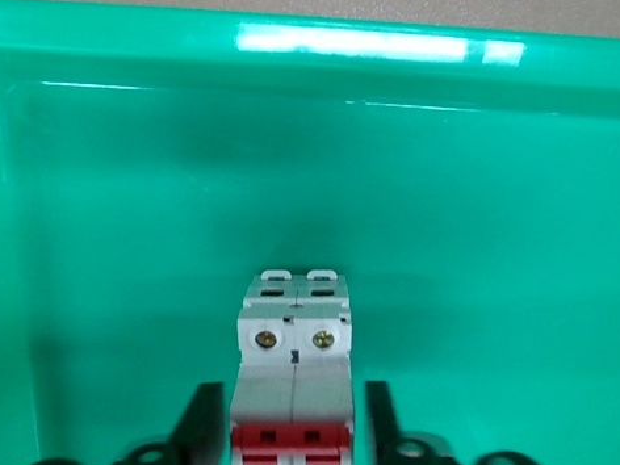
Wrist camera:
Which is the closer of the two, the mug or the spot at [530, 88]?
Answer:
I don't see any mug in this image.
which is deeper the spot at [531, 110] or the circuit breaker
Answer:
the spot at [531, 110]
